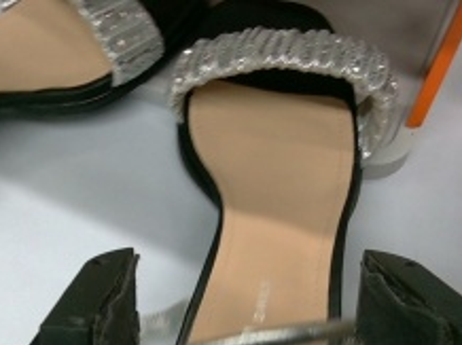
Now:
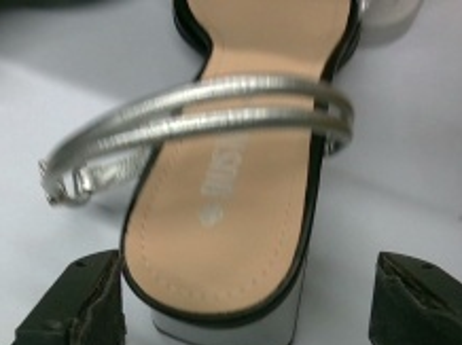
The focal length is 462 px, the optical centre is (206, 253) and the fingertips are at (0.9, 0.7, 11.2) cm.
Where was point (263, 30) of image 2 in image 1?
[272, 187]
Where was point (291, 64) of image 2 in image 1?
[303, 238]
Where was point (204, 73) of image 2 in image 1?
[217, 239]
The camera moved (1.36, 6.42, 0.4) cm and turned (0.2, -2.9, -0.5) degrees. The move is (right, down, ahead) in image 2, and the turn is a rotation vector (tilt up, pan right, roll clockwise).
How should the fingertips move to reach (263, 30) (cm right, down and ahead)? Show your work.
In image 1: (272, 187)
Lens distortion: small
Without the rotation = (272, 187) rotated by (-0.2, 2.9, 0.5) degrees = (297, 189)
Parallax in y = 189 - 30 = 159 px
Pixels from centre = 189 - 253 = -64 px
Depth = (focal length * move down - pixels from centre * move ahead) / parallax = (462 * 6.42 - (-64) * 0.4) / 159 = (2966.04 - (-25.6)) / 159 = 2991.64 / 159 = 18.8 cm
Right of the camera = (x - centre x) * depth / focal length = (263 - 206) * 18.8 / 462 = 2.3 cm
Down from the camera = (y - centre y) * depth / focal length = (30 - 253) * 18.8 / 462 = -9.1 cm
Offset = (right, down, depth) - fingertips = (2.3, -9.1, 18.8) - (0.9, 0.7, 11.2) = (1.4, -9.8, 7.6) cm
If I closed now, would that point be between the fingertips? no
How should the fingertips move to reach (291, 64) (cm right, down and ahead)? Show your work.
In image 1: (303, 238)
Lens distortion: small
Without the rotation = (303, 238) rotated by (-0.2, 2.9, 0.5) degrees = (328, 240)
Parallax in y = 240 - 64 = 176 px
Pixels from centre = 240 - 253 = -13 px
Depth = (focal length * move down - pixels from centre * move ahead) / parallax = (462 * 6.42 - (-13) * 0.4) / 176 = (2966.04 - (-5.2)) / 176 = 2971.24 / 176 = 16.9 cm
Right of the camera = (x - centre x) * depth / focal length = (291 - 206) * 16.9 / 462 = 3.1 cm
Down from the camera = (y - centre y) * depth / focal length = (64 - 253) * 16.9 / 462 = -6.9 cm
Offset = (right, down, depth) - fingertips = (3.1, -6.9, 16.9) - (0.9, 0.7, 11.2) = (2.2, -7.6, 5.7) cm
If I closed now, would that point be between the fingertips? no
